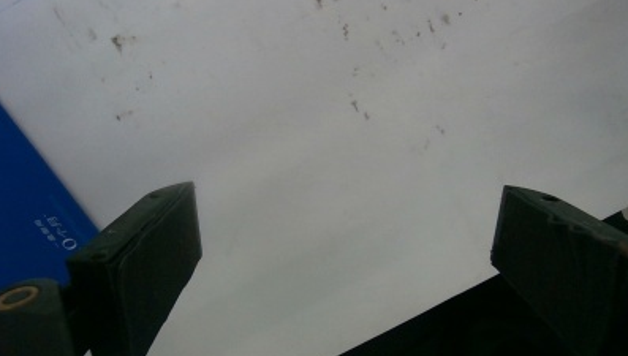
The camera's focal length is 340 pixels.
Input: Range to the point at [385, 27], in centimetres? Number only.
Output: 21.0
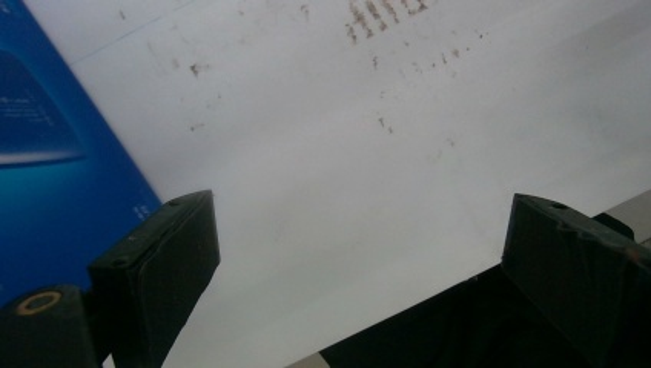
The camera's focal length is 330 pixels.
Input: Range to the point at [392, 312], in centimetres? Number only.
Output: 29.8
